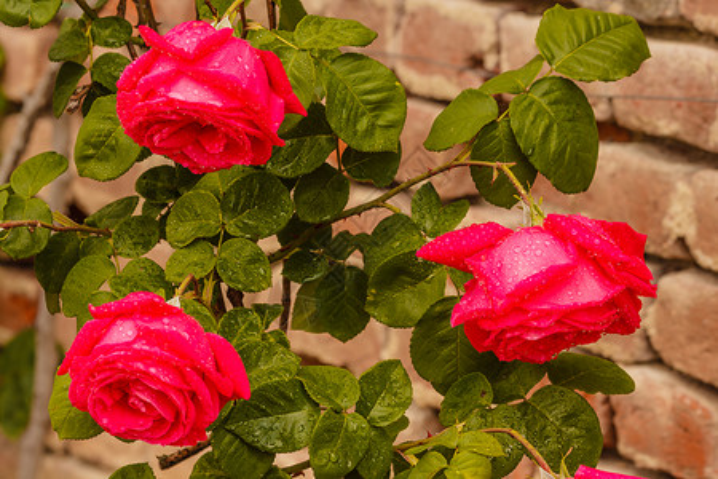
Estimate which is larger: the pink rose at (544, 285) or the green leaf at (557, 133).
The pink rose.
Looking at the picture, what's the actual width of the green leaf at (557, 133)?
3.5 centimetres.
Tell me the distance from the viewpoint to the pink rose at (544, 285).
53.3 centimetres.
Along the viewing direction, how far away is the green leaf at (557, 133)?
60.2 centimetres.
